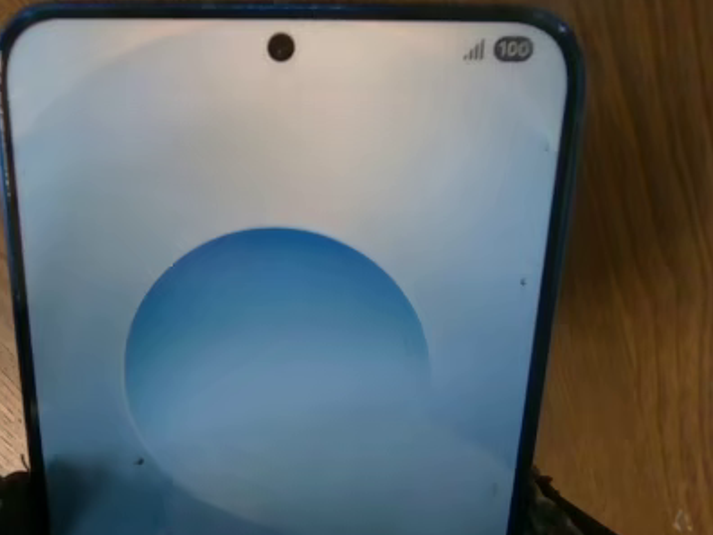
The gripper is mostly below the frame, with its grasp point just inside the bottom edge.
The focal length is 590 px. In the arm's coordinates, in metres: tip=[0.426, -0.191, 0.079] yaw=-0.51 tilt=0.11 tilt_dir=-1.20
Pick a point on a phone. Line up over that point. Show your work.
Phone: at (285, 166)
Spot straight below the gripper: (283, 510)
Error right in the picture ≈ 0.001 m
Error up in the picture ≈ 0.054 m
Picture right, in the arm's axes = (cos(yaw), sin(yaw)) = (cos(-0.51), sin(-0.51)) = (0.873, -0.488)
Picture up, in the arm's axes = (-sin(yaw), cos(yaw)) = (0.488, 0.873)
Move = error right × picture right + error up × picture up = 0.001 × (0.873, -0.488) + 0.054 × (0.488, 0.873) = (0.027, 0.047) m
Goal = tip + move = (0.426, -0.191) + (0.027, 0.047) = (0.453, -0.144) m
Length of the move = √(0.027² + 0.047²) = 0.054 m
Lined up to begin with (within 0.02 m)? 0.054 ≥ 0.02, so no
